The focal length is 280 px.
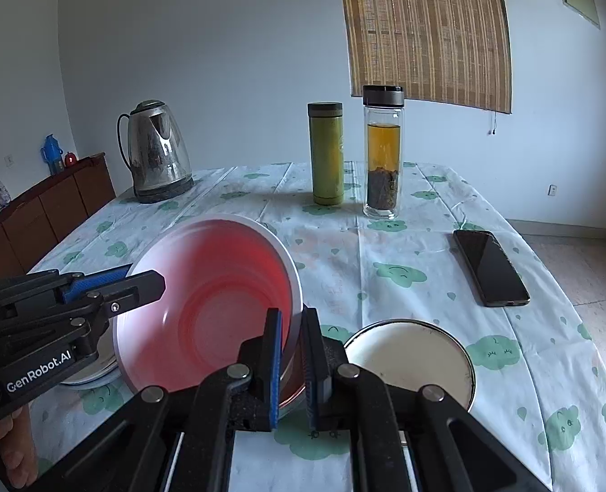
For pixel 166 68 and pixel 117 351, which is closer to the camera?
pixel 117 351

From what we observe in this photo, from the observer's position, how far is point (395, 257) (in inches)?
14.13

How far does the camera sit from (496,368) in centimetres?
19.9

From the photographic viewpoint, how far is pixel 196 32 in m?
1.351

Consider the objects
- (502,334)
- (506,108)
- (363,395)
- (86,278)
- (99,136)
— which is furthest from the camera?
(99,136)

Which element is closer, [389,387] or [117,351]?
[389,387]

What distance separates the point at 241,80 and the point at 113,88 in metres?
1.148

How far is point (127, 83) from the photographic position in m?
1.565

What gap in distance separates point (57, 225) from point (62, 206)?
0.521ft

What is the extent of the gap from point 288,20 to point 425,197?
154.5cm

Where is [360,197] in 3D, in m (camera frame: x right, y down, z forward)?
(0.113, -0.094, 0.529)

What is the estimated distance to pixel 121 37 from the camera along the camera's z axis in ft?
4.383

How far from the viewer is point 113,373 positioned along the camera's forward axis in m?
0.189

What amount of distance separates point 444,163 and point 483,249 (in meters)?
1.609

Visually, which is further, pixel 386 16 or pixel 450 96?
pixel 450 96

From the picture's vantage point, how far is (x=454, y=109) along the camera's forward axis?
4.813 feet

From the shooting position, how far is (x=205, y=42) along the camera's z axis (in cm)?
139.4

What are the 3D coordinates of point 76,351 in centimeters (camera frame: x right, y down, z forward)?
(-8.9, 4.3, 7.6)

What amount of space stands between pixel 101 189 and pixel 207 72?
1.407 meters

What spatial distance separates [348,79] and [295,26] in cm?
48.3

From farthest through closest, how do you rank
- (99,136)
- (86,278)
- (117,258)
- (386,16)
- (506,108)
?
(99,136) > (506,108) > (386,16) > (117,258) > (86,278)

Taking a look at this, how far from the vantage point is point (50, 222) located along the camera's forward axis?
1.422 m

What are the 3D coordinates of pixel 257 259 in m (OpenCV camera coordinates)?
(-0.026, 0.008, 0.157)
